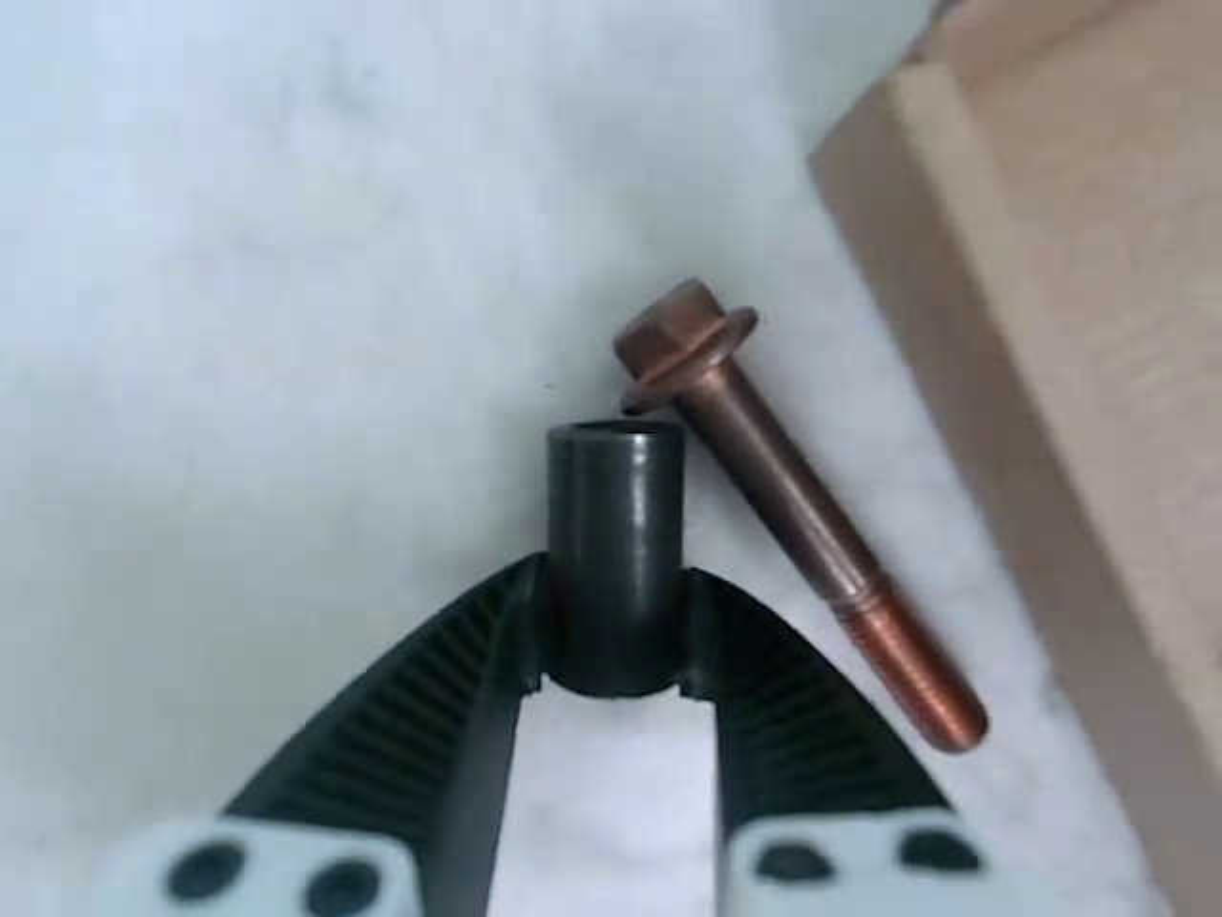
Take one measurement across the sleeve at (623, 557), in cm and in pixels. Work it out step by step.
Physical span ≈ 1.7 cm
Opposite edges: (548, 557), (682, 557)
Apparent span = 682 - 548 = 134 px
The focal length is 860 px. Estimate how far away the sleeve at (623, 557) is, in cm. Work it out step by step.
Distance = focal length * physical span / apparent span = 860 * 1.7 / 134 = 10.9 cm
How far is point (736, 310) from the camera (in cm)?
10.3
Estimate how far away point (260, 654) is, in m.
0.12
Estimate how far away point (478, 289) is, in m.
0.11
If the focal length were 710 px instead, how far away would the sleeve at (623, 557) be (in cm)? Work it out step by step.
Distance = focal length * physical span / apparent span = 710 * 1.7 / 134 = 9.0 cm
